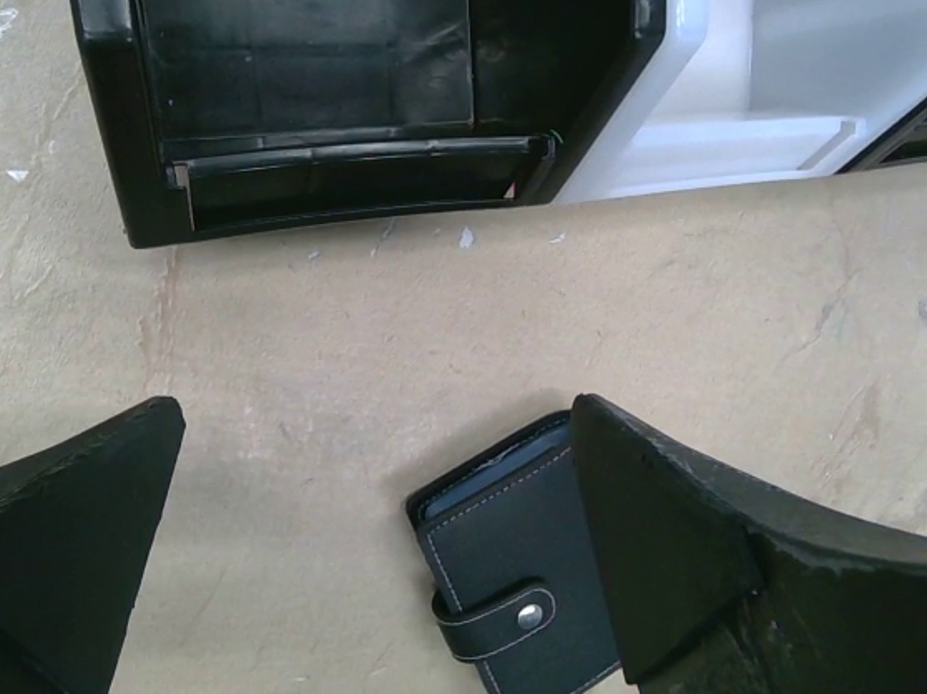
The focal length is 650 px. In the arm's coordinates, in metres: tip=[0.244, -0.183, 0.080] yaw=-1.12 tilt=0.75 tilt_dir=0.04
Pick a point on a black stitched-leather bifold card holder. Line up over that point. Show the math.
Black stitched-leather bifold card holder: pixel (520, 610)
Where the gripper would land: (308, 348)
Error right in the picture ~ 0.070 m
Error up in the picture ~ -0.096 m
Picture right, in the arm's axes = (cos(yaw), sin(yaw)) = (cos(-1.12), sin(-1.12)) = (0.436, -0.900)
Picture up, in the arm's axes = (-sin(yaw), cos(yaw)) = (0.900, 0.436)
Move = error right * picture right + error up * picture up = 0.070 * (0.436, -0.900) + (-0.096) * (0.900, 0.436) = (-0.056, -0.105) m
Goal = tip + move = (0.244, -0.183) + (-0.056, -0.105) = (0.188, -0.288) m
Length of the move = sqrt((-0.056)**2 + (-0.105)**2) = 0.119 m
Lined up already (within 0.02 m)? 0.119 >= 0.02, so no
